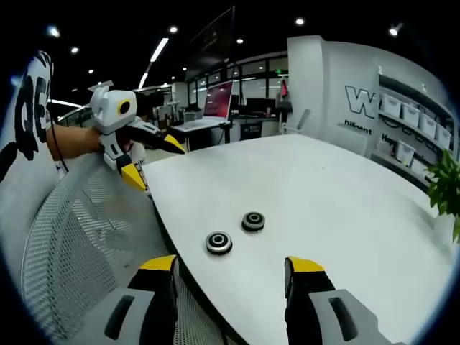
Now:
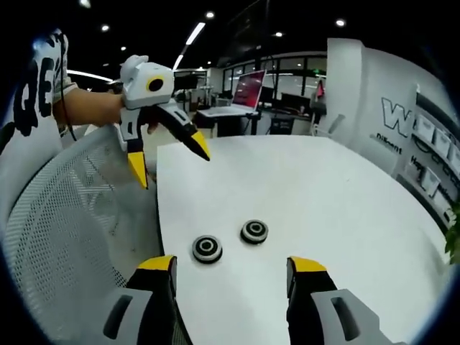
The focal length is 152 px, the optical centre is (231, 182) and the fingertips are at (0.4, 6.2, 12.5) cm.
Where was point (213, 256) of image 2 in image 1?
[225, 247]
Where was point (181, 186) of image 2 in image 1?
[175, 195]
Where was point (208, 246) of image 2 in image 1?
[219, 239]
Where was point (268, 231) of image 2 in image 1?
[265, 218]
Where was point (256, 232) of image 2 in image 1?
[255, 221]
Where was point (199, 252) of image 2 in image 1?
[213, 245]
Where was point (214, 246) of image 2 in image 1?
[225, 239]
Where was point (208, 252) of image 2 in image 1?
[220, 244]
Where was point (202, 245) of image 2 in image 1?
[214, 239]
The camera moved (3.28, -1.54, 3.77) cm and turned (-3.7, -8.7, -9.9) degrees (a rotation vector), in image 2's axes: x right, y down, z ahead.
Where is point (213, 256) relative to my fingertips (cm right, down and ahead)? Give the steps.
Match in image 1: (225, 247)
Lens distortion: small
With the camera's turn undone = (225, 247) rotated by (3.7, 8.7, 9.9) degrees = (238, 236)
Disparity in x = 238 − 213 = 25 px
Pixels from centre = 238 − 231 = 7 px
Depth = (focal length × move right − pixels from centre × move ahead) ÷ disparity = (152 × 3.28 − 7 × 3.77) ÷ 25 = (498.56 − 26.39) ÷ 25 = 472.17 ÷ 25 = 18.9 cm
Right of the camera ≈ -2.5 cm
Down from the camera ≈ 10.2 cm
Offset = (right, down, depth) − fingertips = (-2.5, 10.2, 18.9) − (0.4, 6.2, 12.5) = (-2.9, 4.0, 6.4) cm
If I closed now, would that point be between the fingertips? no
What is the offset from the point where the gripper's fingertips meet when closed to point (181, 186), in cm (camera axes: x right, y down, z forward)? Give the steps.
Match in image 1: (175, 195)
Lens distortion: small
With the camera's turn undone = (175, 195) rotated by (3.7, 8.7, 9.9) degrees = (199, 177)
Disparity in x = 199 − 181 = 18 px
Pixels from centre = 199 − 231 = -32 px
Depth = (focal length × move right − pixels from centre × move ahead) ÷ disparity = (152 × 3.28 − (-32) × 3.77) ÷ 18 = (498.56 − (-120.64)) ÷ 18 = 619.2 ÷ 18 = 34.4 cm
Right of the camera ≈ -11.9 cm
Down from the camera ≈ 1.0 cm
Offset = (right, down, depth) − fingertips = (-11.9, 1.0, 34.4) − (0.4, 6.2, 12.5) = (-12.3, -5.2, 21.9) cm
If I closed now, would that point be between the fingertips? no
